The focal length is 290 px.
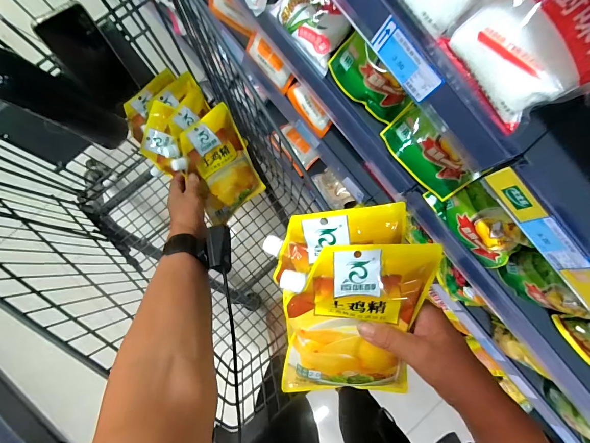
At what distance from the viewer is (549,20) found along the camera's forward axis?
229 mm

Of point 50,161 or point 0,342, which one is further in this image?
point 0,342

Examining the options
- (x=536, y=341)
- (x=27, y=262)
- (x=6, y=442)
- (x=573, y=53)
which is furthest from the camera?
(x=6, y=442)

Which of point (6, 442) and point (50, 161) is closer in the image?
point (50, 161)

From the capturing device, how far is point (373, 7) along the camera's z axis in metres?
0.305

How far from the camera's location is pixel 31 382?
1073 mm

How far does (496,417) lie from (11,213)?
73.3 cm

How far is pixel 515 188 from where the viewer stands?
0.321 metres

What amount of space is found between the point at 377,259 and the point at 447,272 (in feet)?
1.692

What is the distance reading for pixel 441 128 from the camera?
338 millimetres

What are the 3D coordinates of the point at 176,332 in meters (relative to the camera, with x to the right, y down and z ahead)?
(-0.126, 0.119, 0.314)

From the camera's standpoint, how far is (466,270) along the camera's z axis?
1.836 feet

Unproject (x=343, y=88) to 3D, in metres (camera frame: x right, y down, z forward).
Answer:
(0.082, -0.226, 0.501)

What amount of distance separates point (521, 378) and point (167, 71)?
113.4 centimetres

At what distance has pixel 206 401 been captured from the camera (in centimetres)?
27.1

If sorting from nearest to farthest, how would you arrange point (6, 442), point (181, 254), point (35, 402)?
point (181, 254) < point (6, 442) < point (35, 402)

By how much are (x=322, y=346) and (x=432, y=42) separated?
33.3 centimetres

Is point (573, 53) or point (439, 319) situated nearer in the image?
point (573, 53)

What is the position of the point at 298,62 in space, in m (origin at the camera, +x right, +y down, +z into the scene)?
(0.007, -0.282, 0.523)

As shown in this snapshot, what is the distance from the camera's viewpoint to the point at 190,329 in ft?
1.056

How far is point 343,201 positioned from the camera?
94.3 cm

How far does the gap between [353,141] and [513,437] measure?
0.468m

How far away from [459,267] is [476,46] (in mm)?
424
